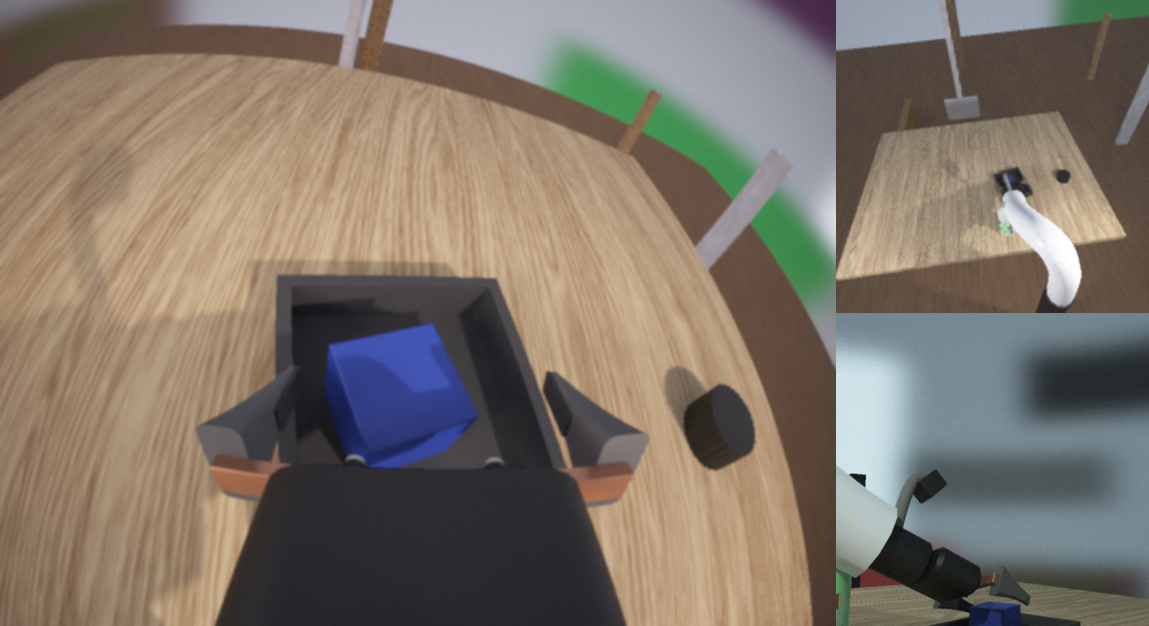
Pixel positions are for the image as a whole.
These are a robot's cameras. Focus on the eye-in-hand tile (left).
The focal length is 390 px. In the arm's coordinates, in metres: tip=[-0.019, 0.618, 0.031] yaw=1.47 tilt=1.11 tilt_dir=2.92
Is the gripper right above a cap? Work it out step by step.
Cap: pixel (719, 428)
Where the gripper would land if lowered straight down: (399, 422)
Offset right in the picture ≈ 0.208 m
Offset up in the picture ≈ -0.005 m
Picture right, in the arm's axes = (cos(yaw), sin(yaw)) = (cos(1.47), sin(1.47)) = (0.101, 0.995)
Picture up, in the arm's axes = (-sin(yaw), cos(yaw)) = (-0.995, 0.101)
Move = offset right * picture right + offset up * picture up = 0.208 * (0.101, 0.995) + (-0.005) * (-0.995, 0.101) = (0.026, 0.206) m
Goal = tip + move = (-0.019, 0.618) + (0.026, 0.206) = (0.007, 0.824) m
Length of the move = sqrt(0.026^2 + 0.206^2) = 0.208 m
Lined up (within 0.02 m)? 0.208 >= 0.02, so no
